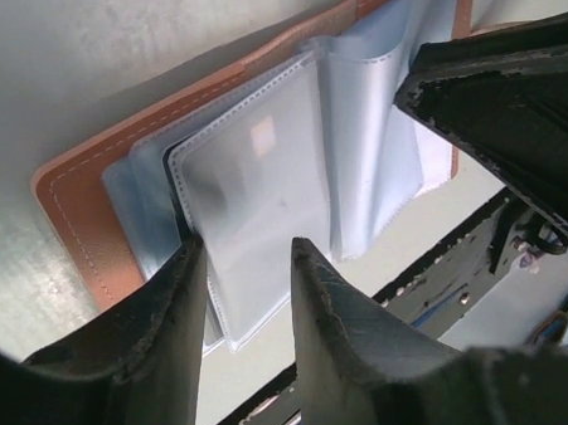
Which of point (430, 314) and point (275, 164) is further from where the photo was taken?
point (430, 314)

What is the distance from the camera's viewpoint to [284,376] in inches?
11.13

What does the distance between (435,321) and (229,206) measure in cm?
27.5

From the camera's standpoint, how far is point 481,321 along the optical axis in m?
0.508

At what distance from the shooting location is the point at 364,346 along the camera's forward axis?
0.077 meters

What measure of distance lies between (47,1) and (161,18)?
2.6cm

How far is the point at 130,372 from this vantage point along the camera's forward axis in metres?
0.061

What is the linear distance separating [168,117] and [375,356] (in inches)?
3.24

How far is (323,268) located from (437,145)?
127 mm

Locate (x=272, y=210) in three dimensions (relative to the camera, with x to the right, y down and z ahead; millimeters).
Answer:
(-4, -1, 173)

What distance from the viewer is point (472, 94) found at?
159 millimetres

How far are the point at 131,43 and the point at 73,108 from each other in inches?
0.76

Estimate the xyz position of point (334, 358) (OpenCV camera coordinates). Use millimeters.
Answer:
(6, 19, 71)

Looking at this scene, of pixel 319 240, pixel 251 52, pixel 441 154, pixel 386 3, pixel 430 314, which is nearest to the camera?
pixel 251 52

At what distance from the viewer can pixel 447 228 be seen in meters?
0.319

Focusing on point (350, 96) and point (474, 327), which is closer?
point (350, 96)

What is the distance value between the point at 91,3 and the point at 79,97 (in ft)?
0.068

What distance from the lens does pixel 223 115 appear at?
0.139 meters

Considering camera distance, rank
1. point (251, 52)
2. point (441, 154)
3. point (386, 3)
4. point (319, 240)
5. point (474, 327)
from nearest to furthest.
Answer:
1. point (251, 52)
2. point (386, 3)
3. point (319, 240)
4. point (441, 154)
5. point (474, 327)

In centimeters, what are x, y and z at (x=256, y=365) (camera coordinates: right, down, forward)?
(-1.3, 7.0, 25.3)

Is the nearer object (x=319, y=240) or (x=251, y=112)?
(x=251, y=112)

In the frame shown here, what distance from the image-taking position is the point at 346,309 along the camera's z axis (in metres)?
0.094

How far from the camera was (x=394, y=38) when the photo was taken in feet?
0.533
